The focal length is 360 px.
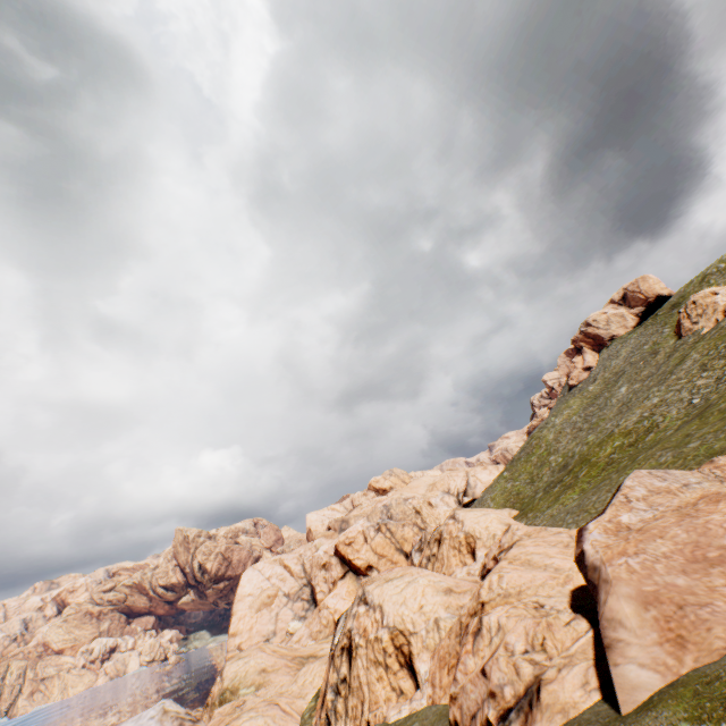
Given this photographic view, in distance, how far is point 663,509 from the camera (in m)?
13.3

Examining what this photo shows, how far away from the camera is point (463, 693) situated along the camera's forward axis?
12148 mm

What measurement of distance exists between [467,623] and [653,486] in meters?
9.49

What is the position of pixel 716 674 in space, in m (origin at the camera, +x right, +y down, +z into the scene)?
(5.07, 4.47, 5.21)

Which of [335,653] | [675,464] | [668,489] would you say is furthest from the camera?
[675,464]

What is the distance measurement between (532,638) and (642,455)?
90.7 feet

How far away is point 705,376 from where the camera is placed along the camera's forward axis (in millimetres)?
43344

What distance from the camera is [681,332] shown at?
219 feet

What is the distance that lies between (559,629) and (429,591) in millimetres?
11574

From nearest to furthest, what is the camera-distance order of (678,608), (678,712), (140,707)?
(678,712), (678,608), (140,707)

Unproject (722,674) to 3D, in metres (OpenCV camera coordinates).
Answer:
(5.10, 4.42, 5.15)

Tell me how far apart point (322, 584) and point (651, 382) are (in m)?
69.8

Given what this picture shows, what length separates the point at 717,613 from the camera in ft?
23.5

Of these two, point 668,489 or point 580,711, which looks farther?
point 668,489

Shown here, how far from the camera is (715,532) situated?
9.85 metres

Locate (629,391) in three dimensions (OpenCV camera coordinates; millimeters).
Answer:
(48274, 5249, 65875)

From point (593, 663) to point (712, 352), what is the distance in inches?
2204

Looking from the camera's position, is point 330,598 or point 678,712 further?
point 330,598

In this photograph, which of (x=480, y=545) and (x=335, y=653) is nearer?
(x=335, y=653)

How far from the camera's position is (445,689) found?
49.9ft

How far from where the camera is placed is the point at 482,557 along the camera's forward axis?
98.6ft

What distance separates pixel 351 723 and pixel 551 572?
13671 millimetres

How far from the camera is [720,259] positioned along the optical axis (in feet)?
259
